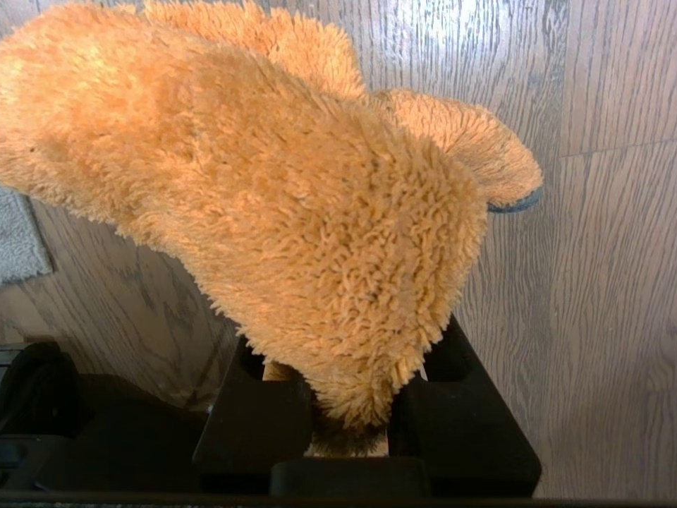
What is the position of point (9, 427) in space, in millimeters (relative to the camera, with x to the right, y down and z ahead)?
(-307, 162, 395)

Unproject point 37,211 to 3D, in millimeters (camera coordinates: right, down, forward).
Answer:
(-309, -44, 438)

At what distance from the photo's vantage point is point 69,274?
47.0cm

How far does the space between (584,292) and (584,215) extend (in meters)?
0.094

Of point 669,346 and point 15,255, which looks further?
point 669,346

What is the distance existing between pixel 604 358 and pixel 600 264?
0.132 meters

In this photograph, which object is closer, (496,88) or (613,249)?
(496,88)

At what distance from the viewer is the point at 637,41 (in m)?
0.430

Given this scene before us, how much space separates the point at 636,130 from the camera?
0.463 m

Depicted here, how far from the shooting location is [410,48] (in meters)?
0.410

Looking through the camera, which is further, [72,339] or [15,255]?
[72,339]

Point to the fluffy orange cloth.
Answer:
[273, 190]

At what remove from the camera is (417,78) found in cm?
42.1

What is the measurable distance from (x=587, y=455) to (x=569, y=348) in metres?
0.190

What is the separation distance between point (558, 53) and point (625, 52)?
6.4cm

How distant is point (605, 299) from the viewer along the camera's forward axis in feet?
1.773

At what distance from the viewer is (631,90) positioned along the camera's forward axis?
1.466 feet

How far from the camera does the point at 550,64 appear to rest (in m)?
0.429
